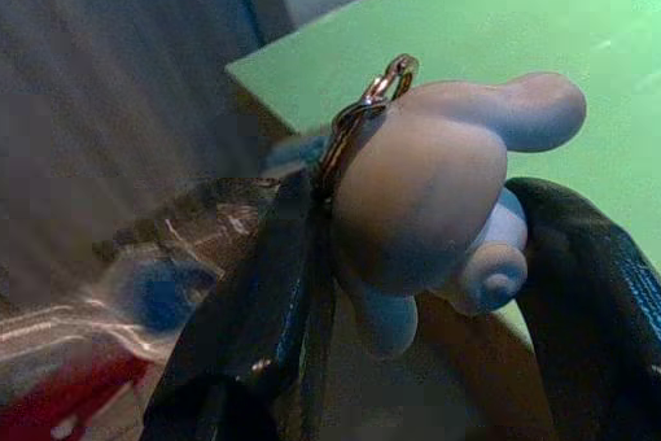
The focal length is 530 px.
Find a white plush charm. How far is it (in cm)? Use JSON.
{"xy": [427, 218], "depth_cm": 7.4}
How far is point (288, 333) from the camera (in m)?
0.06
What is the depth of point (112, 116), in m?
0.73
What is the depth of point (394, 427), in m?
0.81
